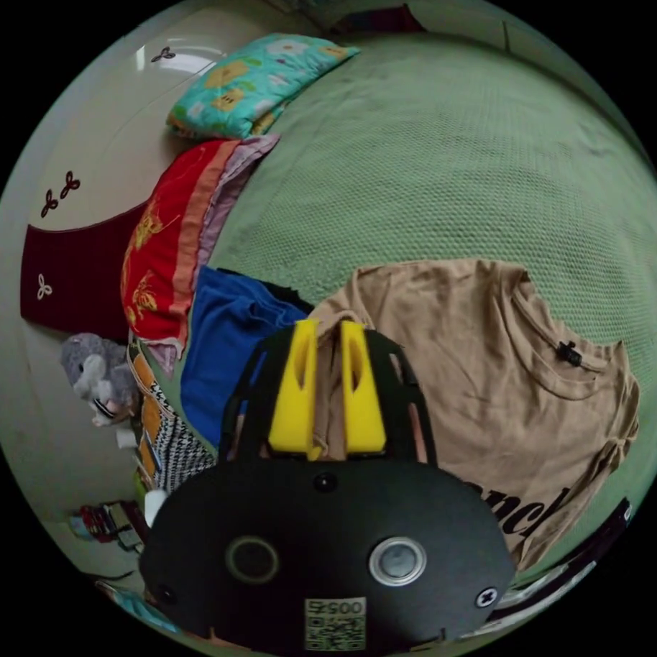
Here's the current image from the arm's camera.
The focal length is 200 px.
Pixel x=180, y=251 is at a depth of 36.3cm.
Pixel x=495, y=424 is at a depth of 14.9cm.
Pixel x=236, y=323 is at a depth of 26.5cm.
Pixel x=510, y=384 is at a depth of 14.6cm.
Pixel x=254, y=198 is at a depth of 33.6cm.
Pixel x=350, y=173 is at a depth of 24.2cm.
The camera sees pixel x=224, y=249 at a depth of 36.7cm.
